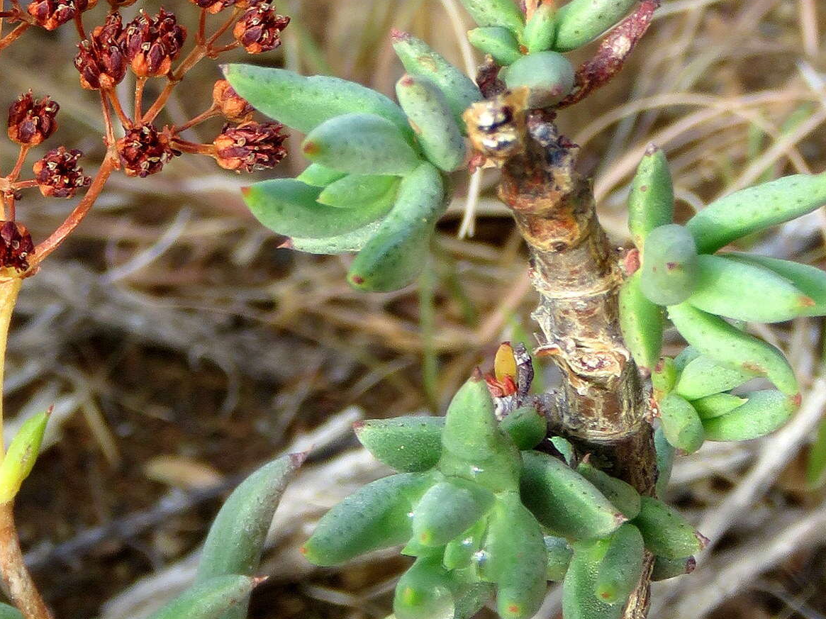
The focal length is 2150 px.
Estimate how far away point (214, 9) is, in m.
0.234
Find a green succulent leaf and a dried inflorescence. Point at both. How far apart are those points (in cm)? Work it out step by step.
Green succulent leaf: pixel (306, 97), depth ≈ 21.5 cm
Dried inflorescence: pixel (45, 6), depth ≈ 22.8 cm
Difference across the image ≈ 3.1 cm
Depth difference = 22.8 - 21.5 = 1.3 cm
Straight-line distance = √(difference across the image² + depth difference²) = √(3.1² + 1.3²) = 3.4 cm
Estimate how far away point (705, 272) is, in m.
0.210
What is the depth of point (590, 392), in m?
0.225
